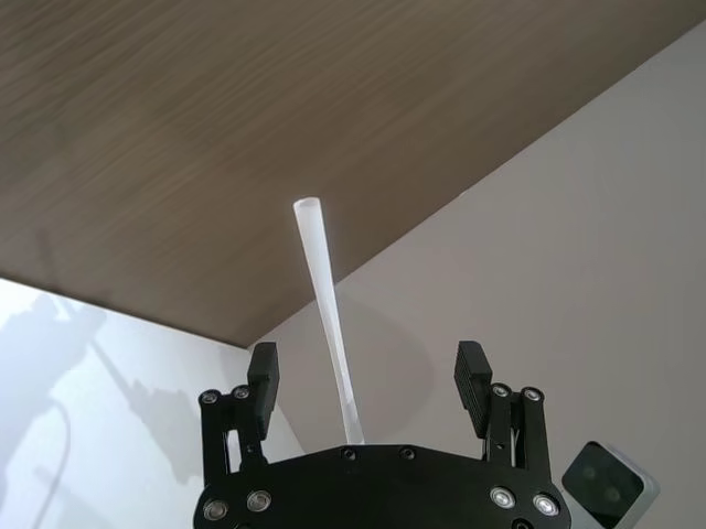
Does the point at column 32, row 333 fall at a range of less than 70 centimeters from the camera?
yes
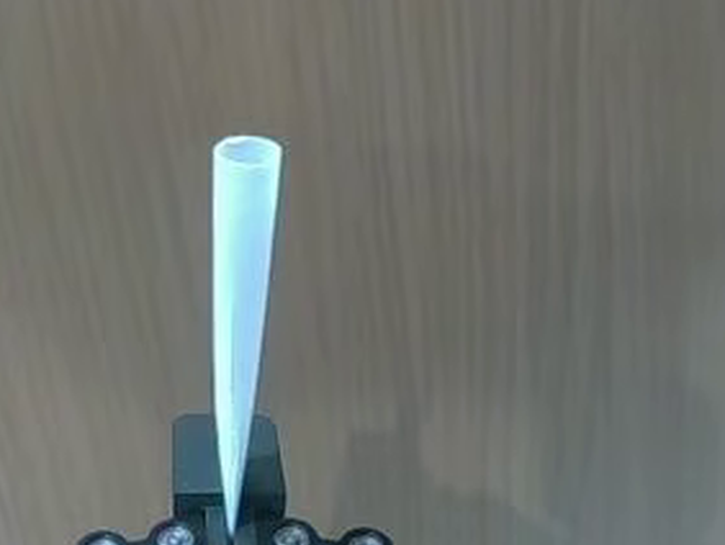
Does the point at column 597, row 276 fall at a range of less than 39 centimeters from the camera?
yes
